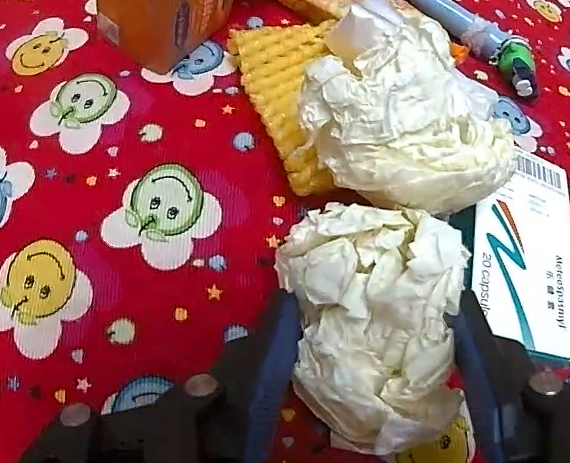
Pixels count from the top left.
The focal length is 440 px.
Give me the depth of point [108, 337].
1) 24.4 cm
2) 12.7 cm
3) 6.6 cm
4) 46.9 cm
-> 2
Camera-wise, the crumpled white paper ball at [371, 310] or the white medicine box at [529, 281], which is closer?
1) the crumpled white paper ball
2) the white medicine box
-> 1
the depth at the yellow wafer-like wrapper at [278, 80]?
1) 73.4 cm
2) 34.4 cm
3) 16.2 cm
-> 3
Guess how far point [102, 326] is from the lens.
1) 21.4 cm
2) 12.8 cm
3) 35.6 cm
-> 2
